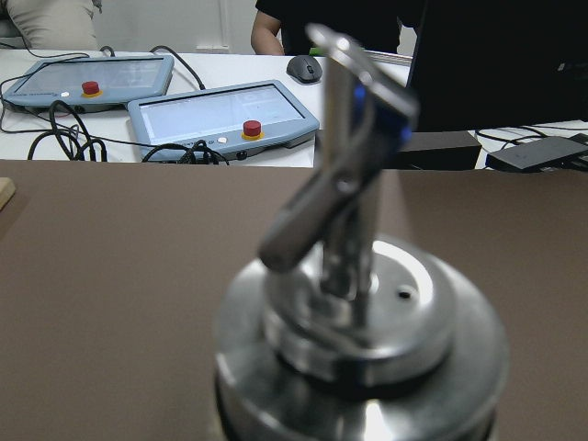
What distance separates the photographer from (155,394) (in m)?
0.269

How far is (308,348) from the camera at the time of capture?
0.137 metres

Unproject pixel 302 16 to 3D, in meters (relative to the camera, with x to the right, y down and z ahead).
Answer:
(0.024, -0.643, 1.351)

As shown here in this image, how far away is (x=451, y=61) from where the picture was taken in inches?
17.57

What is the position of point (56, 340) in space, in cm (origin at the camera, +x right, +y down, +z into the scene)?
(-16.7, 8.5, 29.7)

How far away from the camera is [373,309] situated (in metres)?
0.145

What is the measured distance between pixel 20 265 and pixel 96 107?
51.9cm

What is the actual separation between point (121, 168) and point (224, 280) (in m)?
0.209

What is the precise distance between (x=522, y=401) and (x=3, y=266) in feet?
1.319

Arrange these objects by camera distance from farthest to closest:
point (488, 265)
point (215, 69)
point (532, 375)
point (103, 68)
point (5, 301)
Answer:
point (215, 69), point (103, 68), point (488, 265), point (5, 301), point (532, 375)

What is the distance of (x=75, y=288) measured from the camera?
334 mm

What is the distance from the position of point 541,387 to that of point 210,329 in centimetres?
22.8

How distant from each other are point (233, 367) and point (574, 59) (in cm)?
51.8

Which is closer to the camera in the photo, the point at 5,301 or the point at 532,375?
the point at 532,375

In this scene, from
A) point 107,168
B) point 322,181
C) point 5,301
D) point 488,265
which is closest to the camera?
point 322,181

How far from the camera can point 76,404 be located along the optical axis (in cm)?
26.2

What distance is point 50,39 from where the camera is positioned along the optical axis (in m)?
1.142

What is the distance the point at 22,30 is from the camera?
1.191 m

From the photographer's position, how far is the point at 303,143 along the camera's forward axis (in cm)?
71.8

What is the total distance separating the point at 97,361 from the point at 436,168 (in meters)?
0.497

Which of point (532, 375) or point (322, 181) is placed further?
point (532, 375)

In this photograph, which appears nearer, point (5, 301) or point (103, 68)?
point (5, 301)

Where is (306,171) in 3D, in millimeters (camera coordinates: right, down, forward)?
(13, -53, 473)
